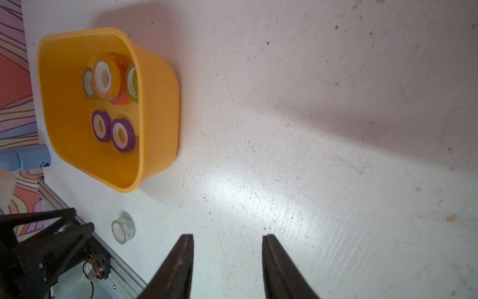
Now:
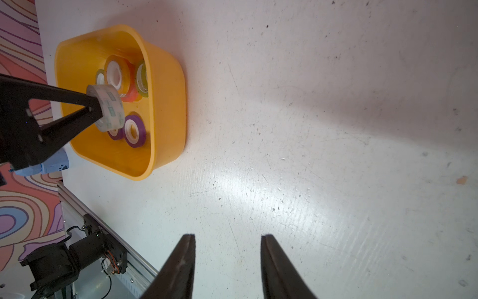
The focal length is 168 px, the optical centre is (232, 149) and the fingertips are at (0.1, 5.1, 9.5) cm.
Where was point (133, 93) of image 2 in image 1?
[123, 96]
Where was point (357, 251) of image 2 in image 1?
[346, 277]
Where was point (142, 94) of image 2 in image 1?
[133, 99]
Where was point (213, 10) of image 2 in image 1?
[212, 19]
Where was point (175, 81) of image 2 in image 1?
[168, 89]
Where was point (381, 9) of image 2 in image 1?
[384, 41]
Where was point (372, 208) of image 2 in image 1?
[363, 236]
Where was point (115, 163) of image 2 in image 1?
[100, 169]
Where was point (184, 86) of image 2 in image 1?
[178, 94]
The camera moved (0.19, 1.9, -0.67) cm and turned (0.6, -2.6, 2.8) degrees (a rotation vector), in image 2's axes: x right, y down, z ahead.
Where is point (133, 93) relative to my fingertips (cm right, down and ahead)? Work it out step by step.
Match in image 1: (123, 96)
Lens distortion: small
Without the rotation = (123, 96) rotated by (-0.6, 2.6, -2.8) degrees = (132, 104)
Shift in y = 104 - 93 = 11 px
Pixels from centre = 104 - 149 = -45 px
Depth = (focal length · move down - pixels from centre · move ahead) / shift = (168 · 1.9 - (-45) · (-0.67)) / 11 = (319.2 - 30.15) / 11 = 289.05 / 11 = 26.3 cm
Right of the camera ≈ -15.6 cm
Down from the camera ≈ -8.2 cm
From the fingertips = (right, down, depth) - fingertips = (-15.6, -8.2, 26.3) - (0.1, 5.1, 9.5) = (-15.7, -13.3, 16.8) cm
Between the fingers? no
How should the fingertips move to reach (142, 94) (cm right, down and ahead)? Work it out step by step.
Match in image 1: (133, 99)
Lens distortion: small, but non-square pixels can throw off triangulation
Estimated depth ≈ 24.6 cm
Right of the camera ≈ -13.2 cm
Down from the camera ≈ -7.4 cm
From the fingertips = (right, down, depth) - fingertips = (-13.2, -7.4, 24.6) - (0.1, 5.1, 9.5) = (-13.3, -12.5, 15.1) cm
Between the fingers? no
